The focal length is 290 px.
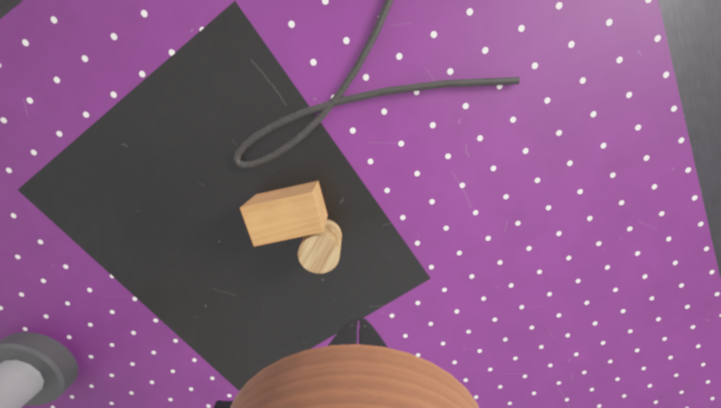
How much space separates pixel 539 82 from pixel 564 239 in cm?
16.4

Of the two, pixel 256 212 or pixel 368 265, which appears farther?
pixel 368 265

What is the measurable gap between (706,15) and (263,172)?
5.137 ft

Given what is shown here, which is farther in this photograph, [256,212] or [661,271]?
[661,271]

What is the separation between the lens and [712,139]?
110.0 cm

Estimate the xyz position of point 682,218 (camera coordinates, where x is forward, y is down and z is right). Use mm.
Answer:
(300, 15, 336)

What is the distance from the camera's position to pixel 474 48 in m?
0.249

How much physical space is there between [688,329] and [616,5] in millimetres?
377

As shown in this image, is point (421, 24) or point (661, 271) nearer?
point (421, 24)

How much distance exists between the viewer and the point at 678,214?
29.9 centimetres

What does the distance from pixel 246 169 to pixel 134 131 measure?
0.343ft

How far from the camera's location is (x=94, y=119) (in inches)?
10.25

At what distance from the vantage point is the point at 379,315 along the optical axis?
33.0cm

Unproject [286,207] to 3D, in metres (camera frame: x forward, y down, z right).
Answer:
(0.244, 0.003, -0.063)

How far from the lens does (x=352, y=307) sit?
12.83 inches

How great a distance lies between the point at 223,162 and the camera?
0.899 feet

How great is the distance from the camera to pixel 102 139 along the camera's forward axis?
266mm
